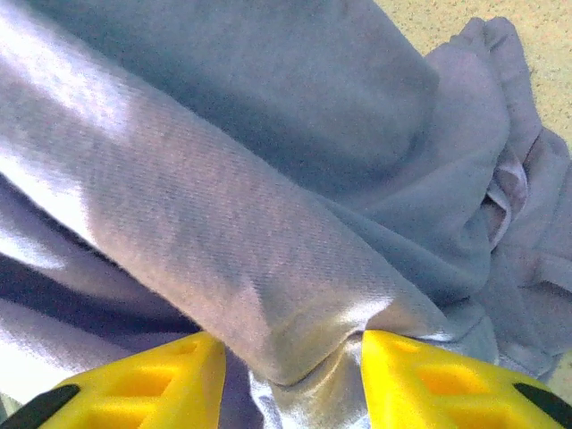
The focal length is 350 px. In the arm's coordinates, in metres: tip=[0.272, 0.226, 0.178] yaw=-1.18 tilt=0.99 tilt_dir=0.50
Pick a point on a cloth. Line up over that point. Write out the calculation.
Cloth: at (259, 170)
Spot straight below the gripper: (292, 348)
Error right in the image ~ -0.002 m
Error up in the image ~ 0.032 m
Image right, in the arm's axes = (cos(yaw), sin(yaw)) = (cos(-1.18), sin(-1.18)) = (0.381, -0.925)
Image up, in the arm's axes = (-sin(yaw), cos(yaw)) = (0.925, 0.381)
Move = error right * image right + error up * image up = -0.002 * (0.381, -0.925) + 0.032 * (0.925, 0.381) = (0.029, 0.014) m
New position = tip + move = (0.272, 0.226) + (0.029, 0.014) = (0.301, 0.240) m
Distance to move = sqrt(0.029**2 + 0.014**2) = 0.032 m
Lined up already (within 0.02 m)? 0.032 >= 0.02, so no
